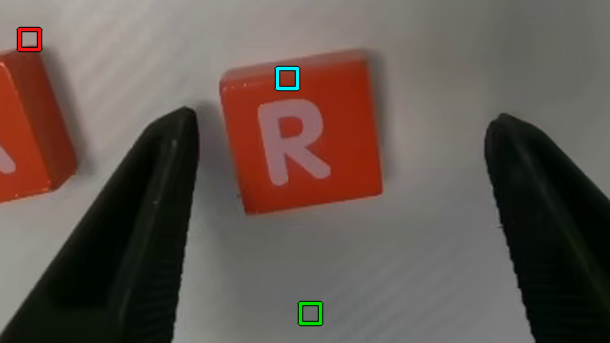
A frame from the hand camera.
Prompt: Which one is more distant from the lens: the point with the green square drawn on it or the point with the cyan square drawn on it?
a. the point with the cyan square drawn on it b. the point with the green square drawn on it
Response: b

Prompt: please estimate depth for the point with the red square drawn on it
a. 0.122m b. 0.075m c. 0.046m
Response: a

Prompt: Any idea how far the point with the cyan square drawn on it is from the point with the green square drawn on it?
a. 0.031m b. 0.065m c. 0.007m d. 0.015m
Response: b

